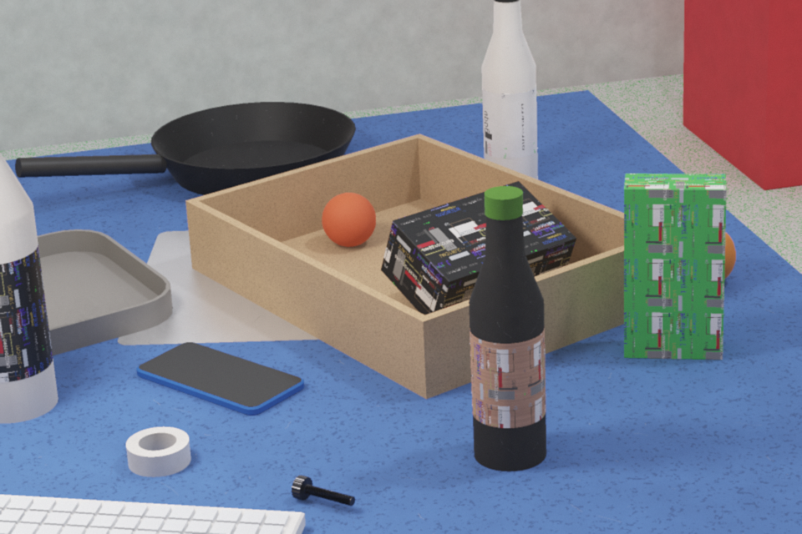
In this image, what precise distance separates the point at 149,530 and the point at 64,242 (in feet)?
2.056

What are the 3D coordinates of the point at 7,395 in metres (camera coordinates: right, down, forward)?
(-0.342, 0.111, 1.650)

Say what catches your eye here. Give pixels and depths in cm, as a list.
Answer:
- bolt [307,489]: 150.7 cm
- pan [220,147]: 230.6 cm

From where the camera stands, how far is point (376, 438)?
5.265 ft

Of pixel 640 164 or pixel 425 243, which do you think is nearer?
pixel 425 243

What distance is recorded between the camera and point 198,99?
5.164m

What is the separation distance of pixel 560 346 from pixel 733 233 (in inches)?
13.09

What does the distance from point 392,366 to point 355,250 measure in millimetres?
306

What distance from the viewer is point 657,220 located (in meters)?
1.669

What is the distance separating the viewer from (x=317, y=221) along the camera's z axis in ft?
6.677

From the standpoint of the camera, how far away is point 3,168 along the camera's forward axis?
160.2 cm

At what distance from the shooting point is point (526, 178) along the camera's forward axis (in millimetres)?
1954

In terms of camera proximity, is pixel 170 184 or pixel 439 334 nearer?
pixel 439 334

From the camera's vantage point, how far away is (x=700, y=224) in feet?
5.460

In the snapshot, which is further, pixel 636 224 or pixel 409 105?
pixel 409 105

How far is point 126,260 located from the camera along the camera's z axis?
6.398ft

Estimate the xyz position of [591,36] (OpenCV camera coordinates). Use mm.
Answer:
(538, -651, 5349)

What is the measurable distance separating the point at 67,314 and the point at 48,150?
329.5cm
